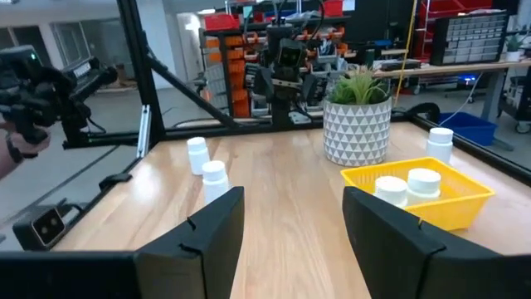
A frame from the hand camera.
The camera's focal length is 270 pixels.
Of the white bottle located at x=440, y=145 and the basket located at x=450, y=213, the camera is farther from the white bottle.
